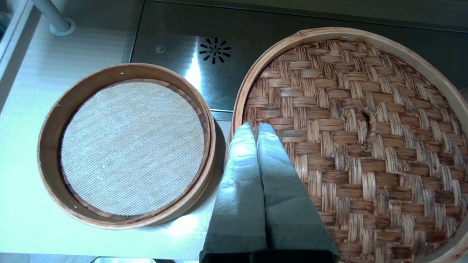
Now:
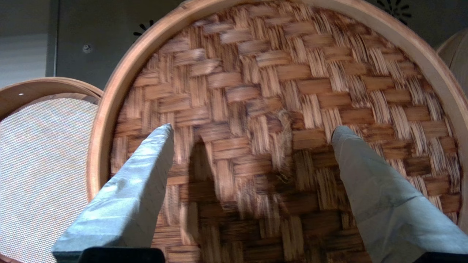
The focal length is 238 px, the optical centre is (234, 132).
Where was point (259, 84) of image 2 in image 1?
[349, 89]
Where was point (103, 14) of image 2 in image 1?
[177, 25]
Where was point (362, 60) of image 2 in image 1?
[411, 88]
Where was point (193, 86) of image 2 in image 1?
[305, 83]
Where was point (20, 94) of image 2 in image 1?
[121, 73]
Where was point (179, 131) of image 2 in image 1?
[296, 109]
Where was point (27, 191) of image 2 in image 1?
[108, 151]
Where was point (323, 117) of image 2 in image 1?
[389, 117]
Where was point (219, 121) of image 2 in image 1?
[323, 107]
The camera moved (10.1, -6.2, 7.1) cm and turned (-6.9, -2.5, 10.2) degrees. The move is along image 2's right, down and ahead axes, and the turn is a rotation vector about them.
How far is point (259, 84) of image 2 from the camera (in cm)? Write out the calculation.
Match in image 1: (349, 89)
Lens distortion: small
Corrected for the turn = (349, 89) rotated by (6.9, 2.5, -10.2) degrees = (354, 35)
Parallax in x = 354 − 259 = 95 px
Pixels from centre = 354 − 234 = 120 px
Depth = (focal length × move right − pixels from centre × move ahead) ÷ parallax = (238 × 10.1 − 120 × 7.1) ÷ 95 = (2403.8 − 852) ÷ 95 = 1551.8 ÷ 95 = 16.3 cm
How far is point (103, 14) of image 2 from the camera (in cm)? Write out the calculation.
Match in image 1: (177, 25)
Lens distortion: small
Corrected for the turn = (177, 25) rotated by (6.9, 2.5, -10.2) degrees = (163, 2)
Parallax in x = 163 − 103 = 60 px
Pixels from centre = 163 − 234 = -71 px
Depth = (focal length × move right − pixels from centre × move ahead) ÷ parallax = (238 × 10.1 − (-71) × 7.1) ÷ 60 = (2403.8 − (-504.1)) ÷ 60 = 2907.9 ÷ 60 = 48.5 cm
